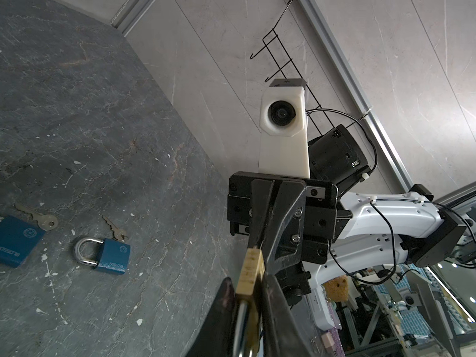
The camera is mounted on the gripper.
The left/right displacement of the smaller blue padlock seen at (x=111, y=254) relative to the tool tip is 0.174 m left.
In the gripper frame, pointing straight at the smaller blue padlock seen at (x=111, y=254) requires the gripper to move down.
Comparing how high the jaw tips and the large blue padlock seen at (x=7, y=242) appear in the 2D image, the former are lower.
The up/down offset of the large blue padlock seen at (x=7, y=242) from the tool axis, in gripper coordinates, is 0.053 m down.
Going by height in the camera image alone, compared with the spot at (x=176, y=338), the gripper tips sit higher.
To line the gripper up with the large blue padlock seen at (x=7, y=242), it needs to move 0.225 m left.
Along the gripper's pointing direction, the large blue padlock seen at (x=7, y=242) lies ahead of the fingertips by 0.085 m.
